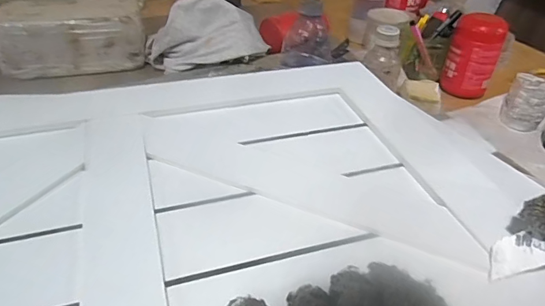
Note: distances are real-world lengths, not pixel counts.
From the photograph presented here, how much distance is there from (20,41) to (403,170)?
69.1 cm

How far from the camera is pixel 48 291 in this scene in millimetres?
192

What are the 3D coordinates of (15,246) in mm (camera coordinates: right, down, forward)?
(-126, 46, 212)

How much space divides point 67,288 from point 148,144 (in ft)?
0.360

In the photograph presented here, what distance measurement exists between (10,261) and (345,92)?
0.832 ft

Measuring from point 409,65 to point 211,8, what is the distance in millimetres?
381

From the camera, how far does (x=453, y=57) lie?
74.7 cm

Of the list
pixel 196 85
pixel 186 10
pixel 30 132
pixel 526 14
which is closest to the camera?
pixel 30 132

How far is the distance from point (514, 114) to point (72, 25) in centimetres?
74.3

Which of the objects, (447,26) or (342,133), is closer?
(342,133)

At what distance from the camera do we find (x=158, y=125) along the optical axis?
0.297 metres

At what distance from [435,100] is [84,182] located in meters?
0.580

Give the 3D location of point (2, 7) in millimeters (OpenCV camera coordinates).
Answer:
(-457, -246, 738)

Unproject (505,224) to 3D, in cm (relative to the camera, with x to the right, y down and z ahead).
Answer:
(12.4, 3.8, 22.4)

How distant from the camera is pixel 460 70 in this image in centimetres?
74.3

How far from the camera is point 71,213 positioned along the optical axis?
0.230 m

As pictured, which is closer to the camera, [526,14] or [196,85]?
[196,85]

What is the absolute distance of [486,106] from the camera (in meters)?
0.744

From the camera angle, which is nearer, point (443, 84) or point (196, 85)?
point (196, 85)

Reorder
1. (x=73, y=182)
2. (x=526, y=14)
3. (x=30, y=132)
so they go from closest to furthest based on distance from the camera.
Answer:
(x=73, y=182) → (x=30, y=132) → (x=526, y=14)

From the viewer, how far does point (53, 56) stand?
2.422 feet

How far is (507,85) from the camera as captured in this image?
84.8cm

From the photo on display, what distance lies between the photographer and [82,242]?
21.5 centimetres
